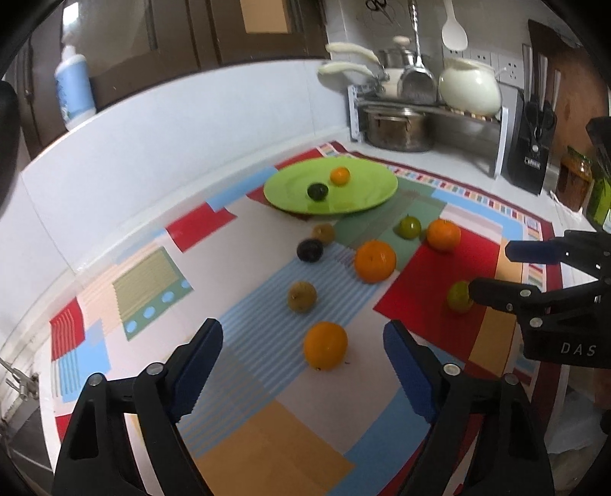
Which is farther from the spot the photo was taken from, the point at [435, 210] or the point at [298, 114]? The point at [298, 114]
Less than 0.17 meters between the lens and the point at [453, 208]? No
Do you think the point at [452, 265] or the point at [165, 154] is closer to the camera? The point at [452, 265]
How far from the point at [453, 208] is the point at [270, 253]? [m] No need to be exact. Around 0.28 meters
